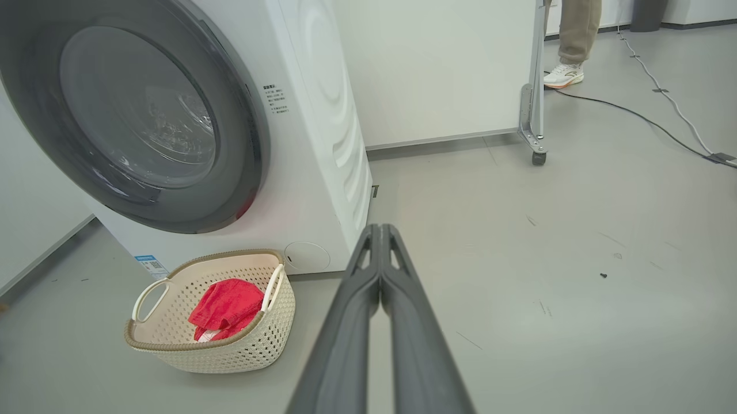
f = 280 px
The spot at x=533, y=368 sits 0.45 metres from the camera.
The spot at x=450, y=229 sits 0.76 metres from the camera.
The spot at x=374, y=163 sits 1.17 metres from the camera.
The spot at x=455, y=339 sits 0.52 metres from the camera.
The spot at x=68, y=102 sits 0.48 metres from the camera.
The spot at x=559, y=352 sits 0.46 metres from the camera.
